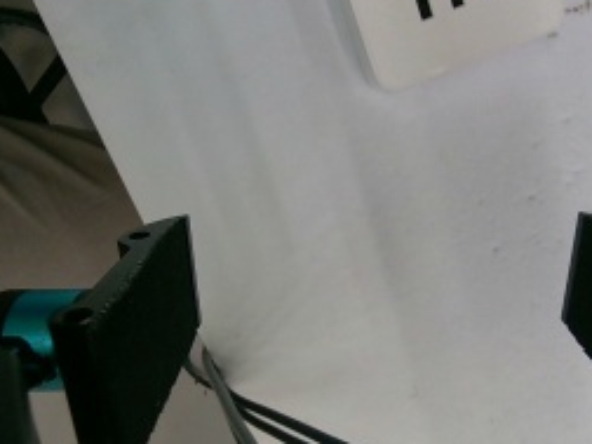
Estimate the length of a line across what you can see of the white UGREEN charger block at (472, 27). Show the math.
True span ≈ 8.8 cm
Edge pixels: (353, 27), (557, 27)
Span in the image = 557 − 353 = 204 px
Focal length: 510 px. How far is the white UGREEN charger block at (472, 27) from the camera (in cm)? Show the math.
Distance from the camera = focal length × true span ÷ span in the image = 510 × 8.8 ÷ 204 = 22.0 cm
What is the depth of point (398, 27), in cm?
21.6
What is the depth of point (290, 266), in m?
0.28
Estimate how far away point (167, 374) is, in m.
0.09
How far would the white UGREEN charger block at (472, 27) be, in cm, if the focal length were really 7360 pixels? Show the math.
Distance from the camera = focal length × true span ÷ span in the image = 7360 × 8.8 ÷ 204 = 317.5 cm
